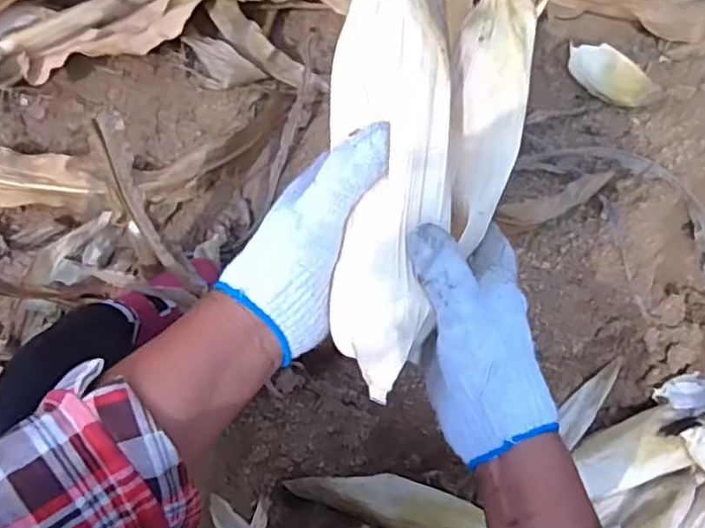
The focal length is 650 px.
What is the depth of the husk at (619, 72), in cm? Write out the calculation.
Edge pixels: (569, 47), (654, 101)
Physical size ≈ 15.8 cm
Size in the image = √((654 - 569)² + (101 - 47)²) = 101 px
Distance from the camera = focal length · physical size / size in the image = 650 · 15.8 / 101 = 101.7 cm
